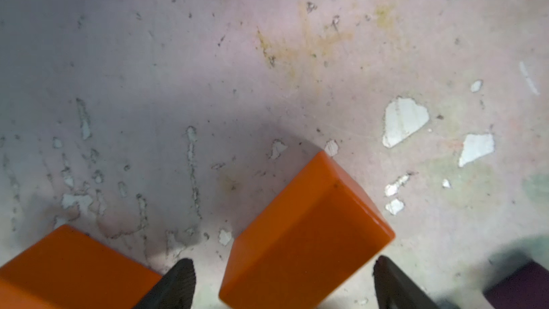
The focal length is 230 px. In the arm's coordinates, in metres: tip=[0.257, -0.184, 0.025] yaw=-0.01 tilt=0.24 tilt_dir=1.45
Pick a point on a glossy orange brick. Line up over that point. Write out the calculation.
Glossy orange brick: pixel (303, 230)
Going straight down, the gripper lands at: (284, 256)
Error right in the image ≈ 0.006 m
Error up in the image ≈ 0.022 m
Image right, in the arm's axes = (cos(yaw), sin(yaw)) = (cos(-0.01), sin(-0.01)) = (1.000, -0.010)
Image up, in the arm's axes = (-sin(yaw), cos(yaw)) = (0.010, 1.000)
Move = error right × image right + error up × image up = 0.006 × (1.000, -0.010) + 0.022 × (0.010, 1.000) = (0.006, 0.022) m
Goal = tip + move = (0.257, -0.184) + (0.006, 0.022) = (0.263, -0.162) m
Length of the move = √(0.006² + 0.022²) = 0.023 m
Lined up already (within 0.02 m)? 0.023 ≥ 0.02, so no
